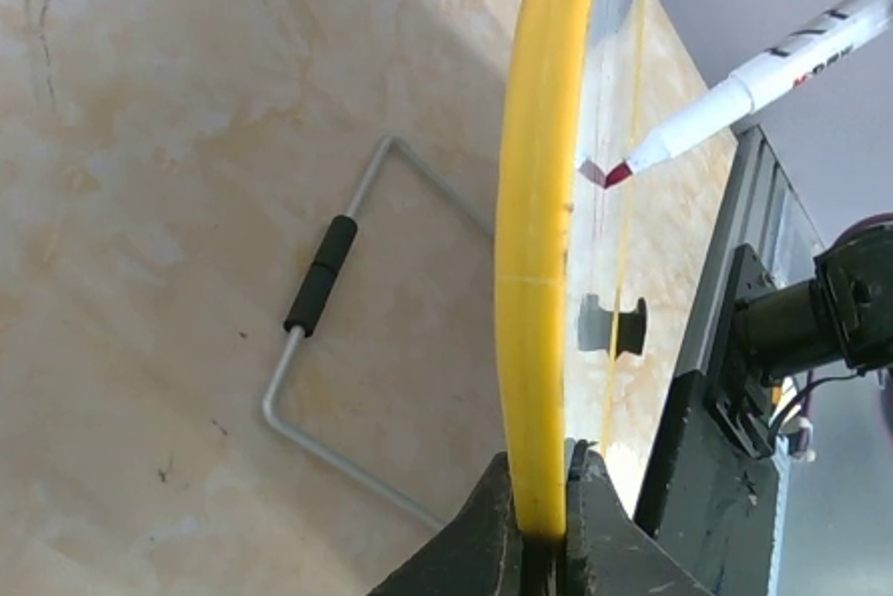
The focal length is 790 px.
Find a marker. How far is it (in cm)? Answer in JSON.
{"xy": [859, 19], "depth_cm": 16.3}
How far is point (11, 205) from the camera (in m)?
0.209
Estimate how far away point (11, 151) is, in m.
0.213
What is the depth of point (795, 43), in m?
0.163
